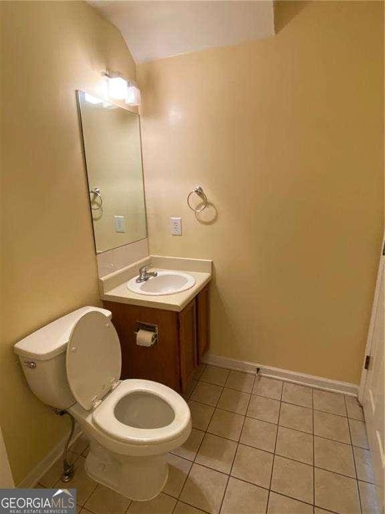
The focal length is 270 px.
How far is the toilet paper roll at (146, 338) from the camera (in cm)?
154.7
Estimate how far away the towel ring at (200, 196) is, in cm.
185.5
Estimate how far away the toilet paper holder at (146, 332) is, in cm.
159.7
